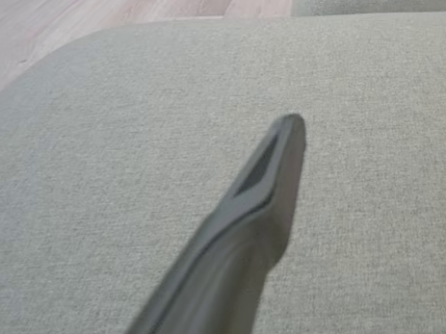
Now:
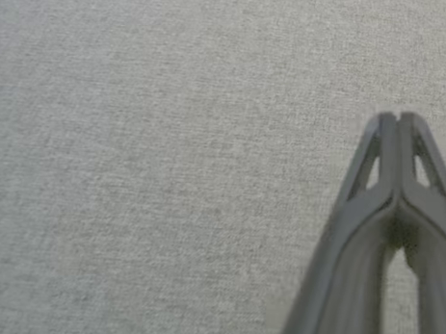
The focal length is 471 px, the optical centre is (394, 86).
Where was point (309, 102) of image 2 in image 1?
[330, 230]
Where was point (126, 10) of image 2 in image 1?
[157, 167]
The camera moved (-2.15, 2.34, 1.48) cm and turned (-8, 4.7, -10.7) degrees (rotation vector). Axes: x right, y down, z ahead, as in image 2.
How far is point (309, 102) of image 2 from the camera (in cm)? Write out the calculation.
Match in image 1: (330, 230)
Lens distortion: small
With the camera's turn undone = (330, 230) rotated by (8, -4.7, 10.7) degrees = (273, 145)
Parallax in y = 145 - 102 = 43 px
Pixels from centre = 145 - 86 = 59 px
Depth = (focal length * move down - pixels from centre * move ahead) / parallax = (471 * 2.34 - 59 * 1.48) / 43 = (1102.14 - 87.32) / 43 = 1014.82 / 43 = 23.6 cm
